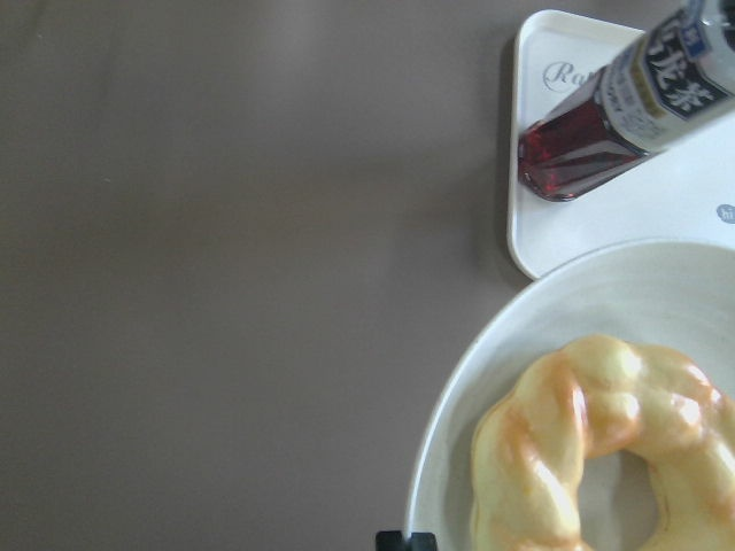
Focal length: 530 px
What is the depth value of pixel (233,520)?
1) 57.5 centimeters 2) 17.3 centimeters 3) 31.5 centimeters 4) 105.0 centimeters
3
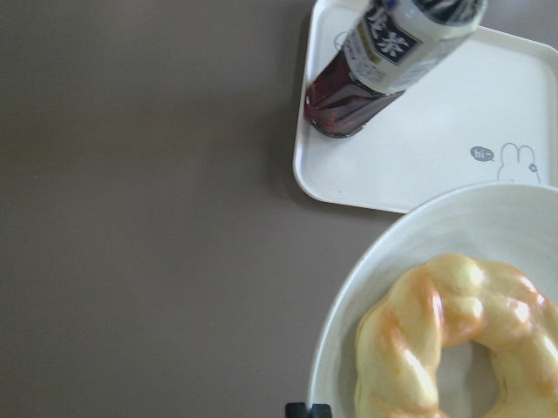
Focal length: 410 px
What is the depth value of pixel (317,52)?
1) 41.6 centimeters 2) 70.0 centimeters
1
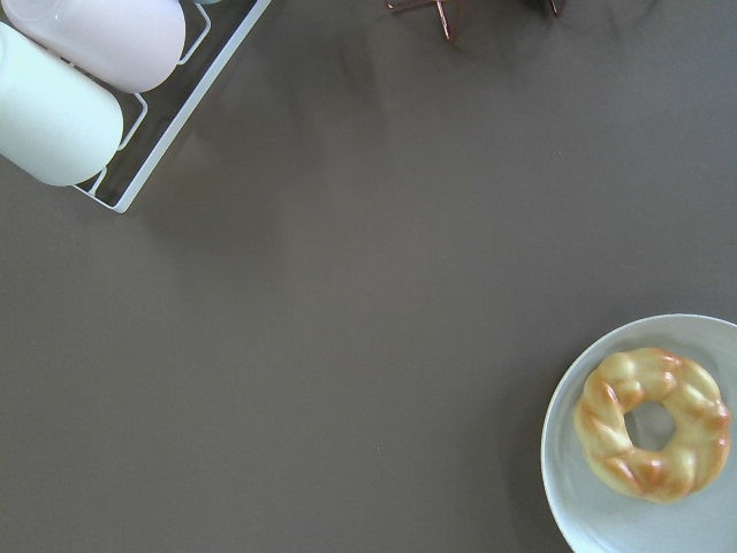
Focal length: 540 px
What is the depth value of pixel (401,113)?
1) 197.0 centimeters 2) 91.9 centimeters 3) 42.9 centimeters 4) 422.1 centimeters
3
